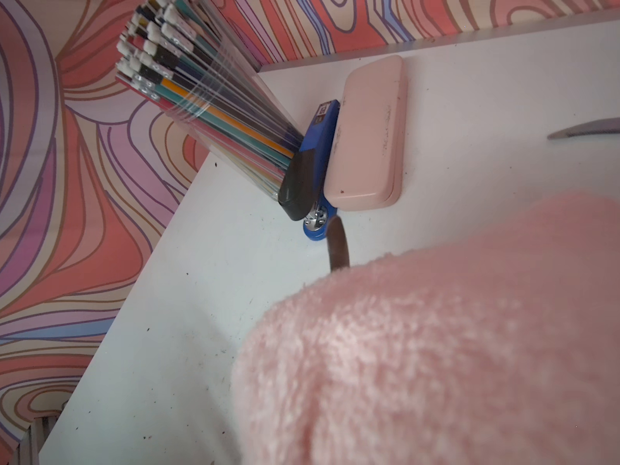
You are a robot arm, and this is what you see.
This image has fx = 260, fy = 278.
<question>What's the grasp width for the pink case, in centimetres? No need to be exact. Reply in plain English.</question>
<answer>About 7 cm, judging by the image.</answer>
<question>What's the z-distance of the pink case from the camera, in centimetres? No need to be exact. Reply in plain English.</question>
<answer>Approximately 25 cm.</answer>
